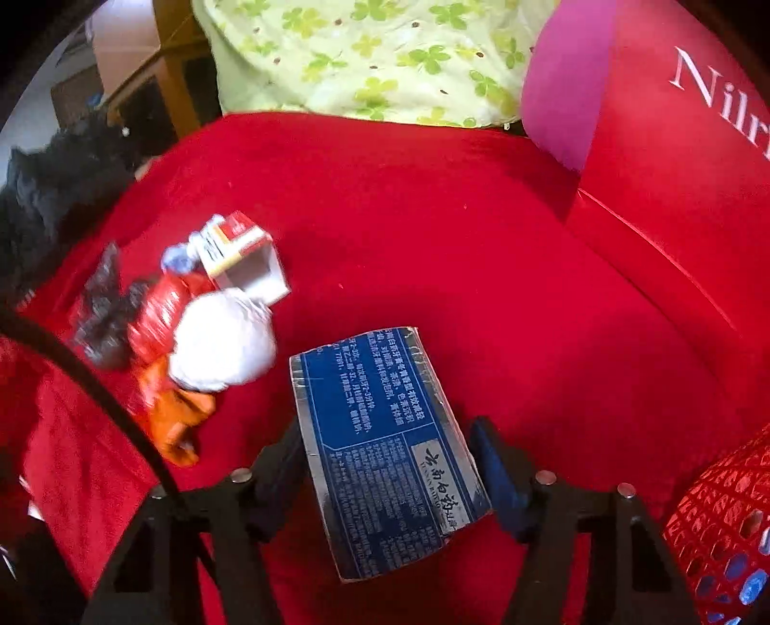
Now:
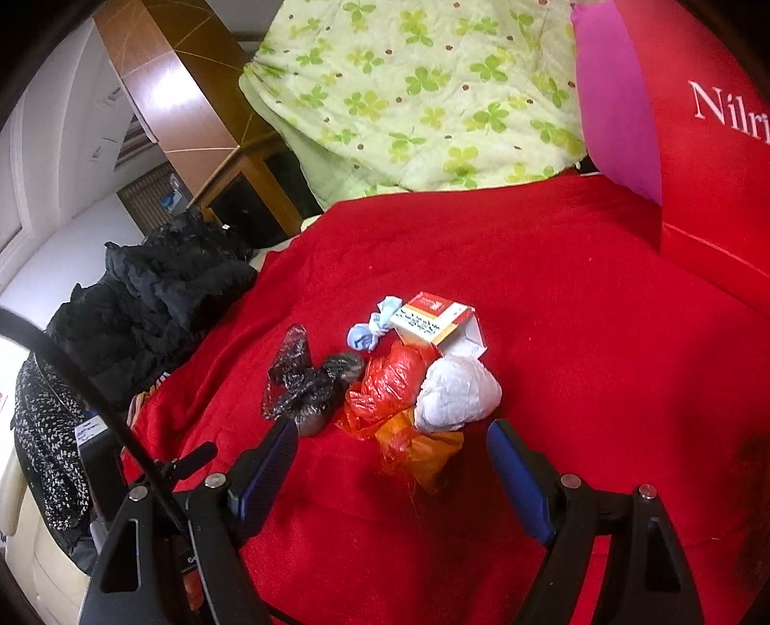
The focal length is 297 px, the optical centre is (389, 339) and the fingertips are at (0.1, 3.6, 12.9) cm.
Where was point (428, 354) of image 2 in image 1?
[200, 287]
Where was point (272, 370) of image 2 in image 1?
[86, 291]
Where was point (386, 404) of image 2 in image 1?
[148, 344]
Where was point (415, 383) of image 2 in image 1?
[175, 324]
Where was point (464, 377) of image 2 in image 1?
[222, 324]
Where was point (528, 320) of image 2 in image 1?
[352, 264]
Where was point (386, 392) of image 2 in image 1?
[147, 330]
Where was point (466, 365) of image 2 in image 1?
[232, 308]
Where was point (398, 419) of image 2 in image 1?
[157, 366]
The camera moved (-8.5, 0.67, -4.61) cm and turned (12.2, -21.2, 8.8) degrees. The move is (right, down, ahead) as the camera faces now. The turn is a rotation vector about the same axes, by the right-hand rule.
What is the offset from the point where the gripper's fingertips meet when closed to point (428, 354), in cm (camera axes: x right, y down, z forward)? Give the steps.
In image 1: (200, 287)
Lens distortion: too large to triangulate
Depth ≈ 23.6 cm
Right of the camera = (x - centre x) × depth / focal length = (428 - 389) × 23.6 / 297 = 3.1 cm
Down from the camera = (y - centre y) × depth / focal length = (354 - 339) × 23.6 / 297 = 1.2 cm
Offset = (right, down, depth) - fingertips = (3.1, 1.2, 23.6) - (0.1, 3.6, 12.9) = (3.0, -2.4, 10.7) cm
Between the fingers? no
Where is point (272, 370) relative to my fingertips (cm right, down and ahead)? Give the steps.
In image 1: (86, 291)
Lens distortion: too large to triangulate
Depth ≈ 31.1 cm
Right of the camera ≈ -13.0 cm
Down from the camera ≈ 3.5 cm
Offset = (right, down, depth) - fingertips = (-13.0, 3.5, 31.1) - (0.1, 3.6, 12.9) = (-13.1, -0.1, 18.2) cm
Between the fingers? no
